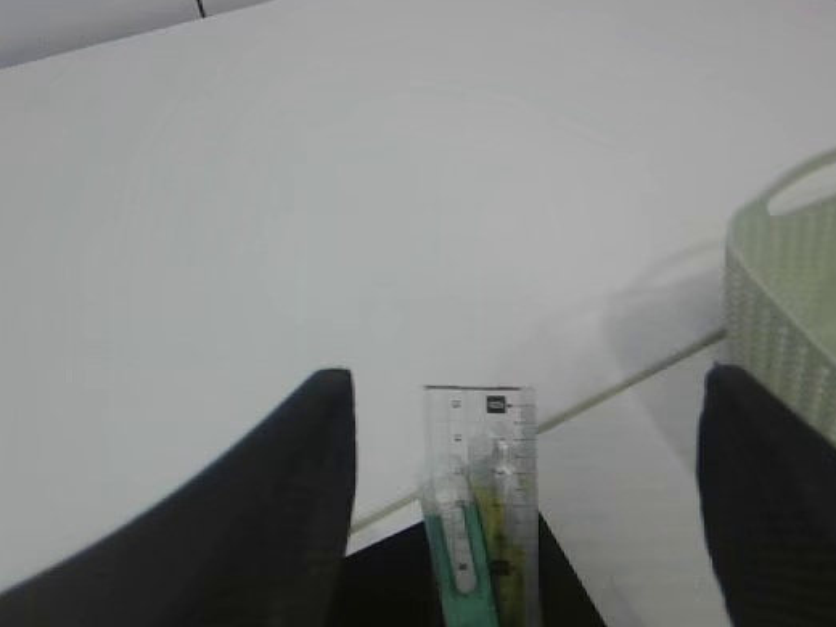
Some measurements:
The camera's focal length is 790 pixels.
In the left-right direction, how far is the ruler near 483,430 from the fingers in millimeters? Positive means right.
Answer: -11
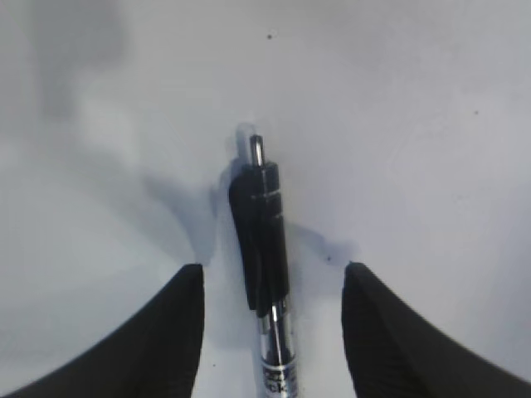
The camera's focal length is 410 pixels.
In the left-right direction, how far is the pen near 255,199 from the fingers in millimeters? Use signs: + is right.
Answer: -6
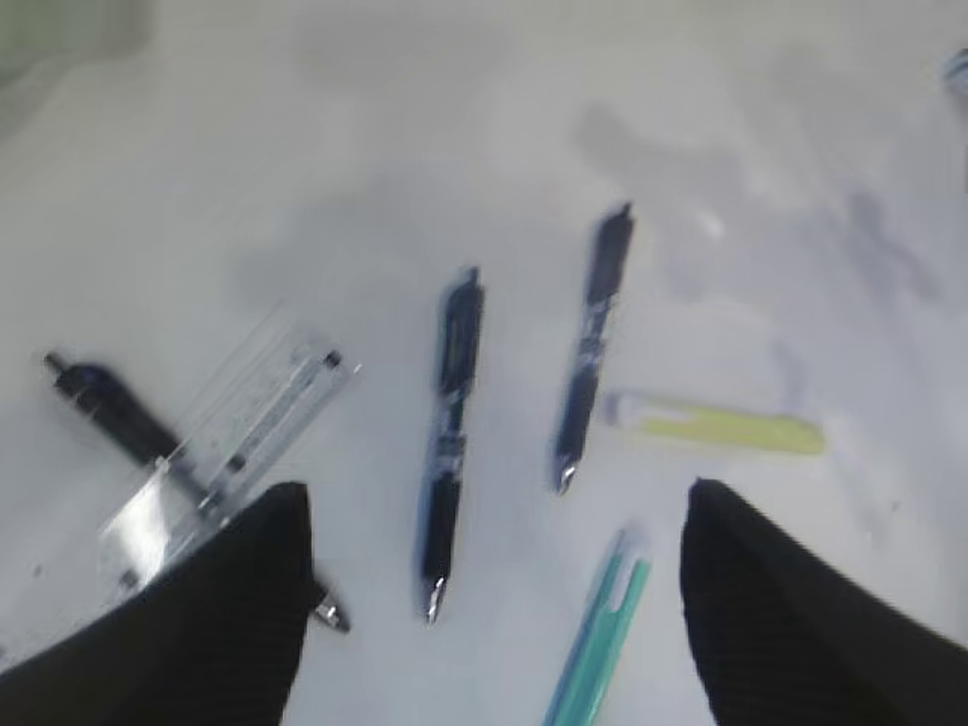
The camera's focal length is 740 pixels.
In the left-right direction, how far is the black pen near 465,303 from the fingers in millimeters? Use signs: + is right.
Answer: -13
